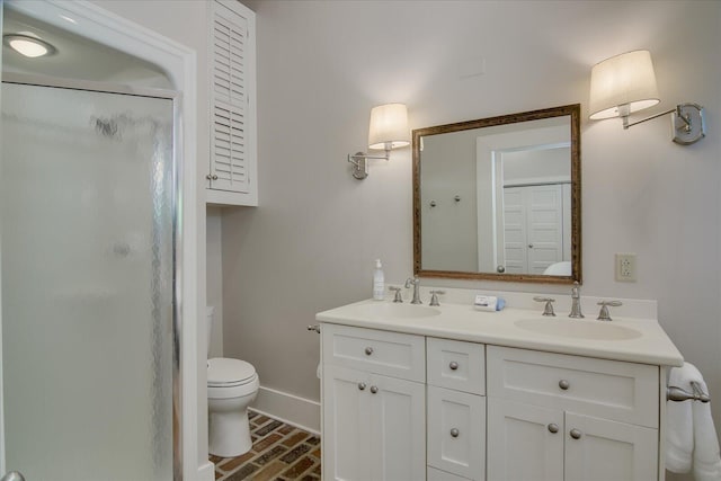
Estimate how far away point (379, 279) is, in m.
2.127
